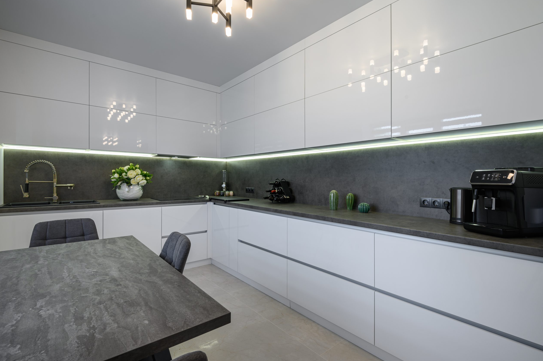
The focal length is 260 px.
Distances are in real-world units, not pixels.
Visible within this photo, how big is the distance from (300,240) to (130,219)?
6.70 ft

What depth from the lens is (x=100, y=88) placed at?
3.13 meters

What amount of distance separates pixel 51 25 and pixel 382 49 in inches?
120

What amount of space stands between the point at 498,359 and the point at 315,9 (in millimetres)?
2621

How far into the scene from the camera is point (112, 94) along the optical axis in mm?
3208

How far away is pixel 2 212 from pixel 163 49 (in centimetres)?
223

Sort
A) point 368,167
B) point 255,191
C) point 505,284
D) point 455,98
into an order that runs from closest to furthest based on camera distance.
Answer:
point 505,284 → point 455,98 → point 368,167 → point 255,191

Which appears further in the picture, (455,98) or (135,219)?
(135,219)

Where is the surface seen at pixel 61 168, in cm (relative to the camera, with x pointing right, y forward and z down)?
(-252, 314, -15)

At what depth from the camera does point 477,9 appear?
1565 millimetres

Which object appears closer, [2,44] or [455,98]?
[455,98]

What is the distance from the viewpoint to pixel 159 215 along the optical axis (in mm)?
3259

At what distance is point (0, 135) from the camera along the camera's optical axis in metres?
2.60

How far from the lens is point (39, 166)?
9.86ft

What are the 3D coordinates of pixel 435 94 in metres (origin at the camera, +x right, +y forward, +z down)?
(1.10, 1.75, -0.58)

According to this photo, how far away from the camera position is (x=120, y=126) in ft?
10.7

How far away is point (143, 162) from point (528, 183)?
3.92 metres

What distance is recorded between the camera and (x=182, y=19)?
2.37m

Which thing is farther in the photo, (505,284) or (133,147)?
(133,147)

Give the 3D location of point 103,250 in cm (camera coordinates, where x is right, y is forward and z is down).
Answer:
(-100, 155, 41)

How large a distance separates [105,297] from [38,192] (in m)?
2.97

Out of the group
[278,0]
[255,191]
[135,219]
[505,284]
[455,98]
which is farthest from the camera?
[255,191]

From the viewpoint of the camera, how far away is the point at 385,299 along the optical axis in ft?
5.51
